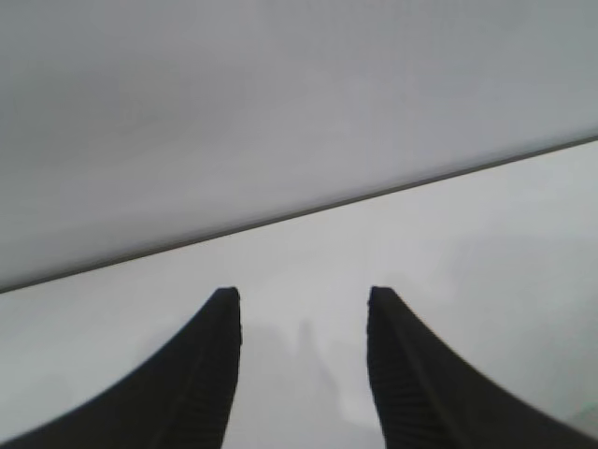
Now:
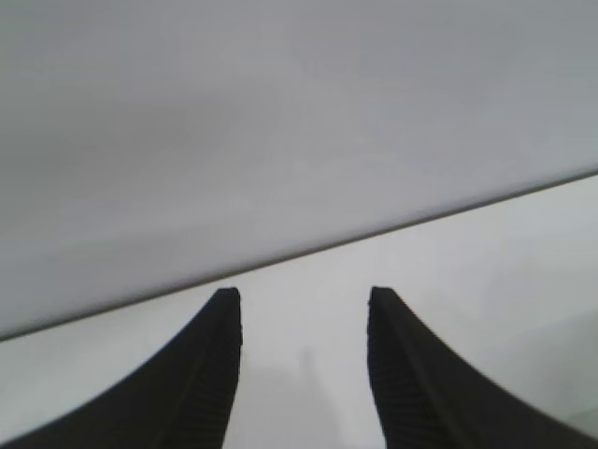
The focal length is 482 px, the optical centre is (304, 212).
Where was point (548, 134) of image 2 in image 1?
[571, 80]
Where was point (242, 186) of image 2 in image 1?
[205, 124]
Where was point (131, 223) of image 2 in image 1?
[64, 164]
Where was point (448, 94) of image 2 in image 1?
[465, 13]
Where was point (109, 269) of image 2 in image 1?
[44, 223]
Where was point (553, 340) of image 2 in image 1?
[559, 318]
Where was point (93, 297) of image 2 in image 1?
[28, 257]
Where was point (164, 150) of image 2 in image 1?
[99, 64]
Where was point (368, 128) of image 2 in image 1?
[364, 55]
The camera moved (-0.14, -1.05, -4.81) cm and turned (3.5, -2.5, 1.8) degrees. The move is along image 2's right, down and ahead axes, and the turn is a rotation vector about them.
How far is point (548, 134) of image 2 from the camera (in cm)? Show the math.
Same point in image 1: (571, 80)
Lens distortion: small
With the camera's turn undone = (571, 80) rotated by (-3.5, 2.5, -1.8) degrees = (591, 100)
Disparity in x = 591 - 548 = 43 px
Pixels from centre = 591 - 304 = 287 px
Depth = (focal length * move right - pixels from centre * move ahead) / disparity = (482 * (-0.14) - 287 * (-4.81)) / 43 = (-67.48 - (-1380.47)) / 43 = 1312.99 / 43 = 30.5 cm
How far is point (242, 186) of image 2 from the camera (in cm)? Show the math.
Same point in image 1: (205, 124)
Lens distortion: small
With the camera's turn undone = (205, 124) rotated by (-3.5, 2.5, -1.8) degrees = (225, 157)
Disparity in y = 157 - 186 = -29 px
Pixels from centre = 157 - 212 = -55 px
Depth = (focal length * move down - pixels from centre * move ahead) / disparity = (482 * (-1.05) - (-55) * (-4.81)) / (-29) = (-506.1 - 264.55) / (-29) = -770.65 / (-29) = 26.6 cm
